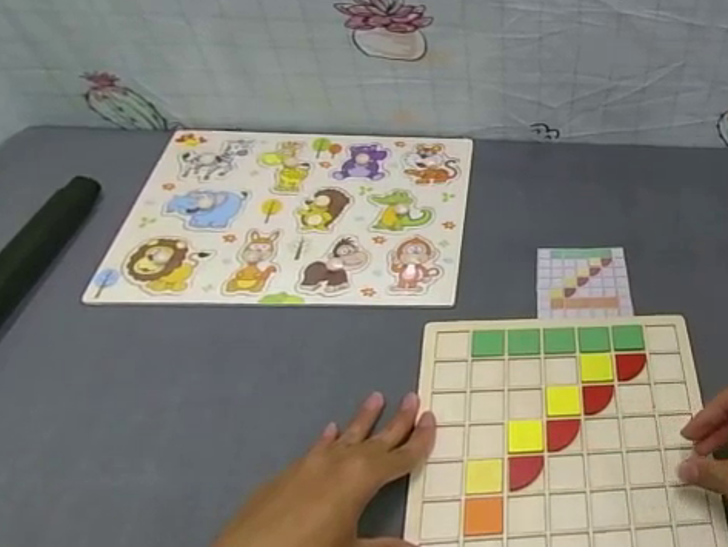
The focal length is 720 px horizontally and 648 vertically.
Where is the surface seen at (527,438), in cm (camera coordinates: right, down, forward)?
(12.0, 13.8, 55.8)

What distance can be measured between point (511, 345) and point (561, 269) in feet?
0.318

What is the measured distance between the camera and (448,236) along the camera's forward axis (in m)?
0.695

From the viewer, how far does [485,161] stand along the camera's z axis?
2.492ft

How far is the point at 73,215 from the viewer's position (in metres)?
0.771

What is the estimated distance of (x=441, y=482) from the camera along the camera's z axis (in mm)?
555

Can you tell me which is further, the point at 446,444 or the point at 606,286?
the point at 606,286

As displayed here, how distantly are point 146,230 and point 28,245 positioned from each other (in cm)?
8.4

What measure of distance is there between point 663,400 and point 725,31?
37.6 centimetres

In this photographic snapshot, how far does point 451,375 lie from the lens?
60.7 centimetres

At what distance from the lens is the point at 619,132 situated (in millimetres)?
730

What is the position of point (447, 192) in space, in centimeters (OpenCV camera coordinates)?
(7.7, -8.6, 72.8)

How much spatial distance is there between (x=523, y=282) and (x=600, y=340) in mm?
94

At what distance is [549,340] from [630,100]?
28.7 centimetres

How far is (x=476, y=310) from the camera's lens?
0.638 meters

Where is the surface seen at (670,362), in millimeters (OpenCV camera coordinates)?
(245, 87, 573)

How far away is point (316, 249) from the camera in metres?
0.710

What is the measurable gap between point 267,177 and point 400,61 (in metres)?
0.182

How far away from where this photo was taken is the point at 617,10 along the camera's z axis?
1.937 feet
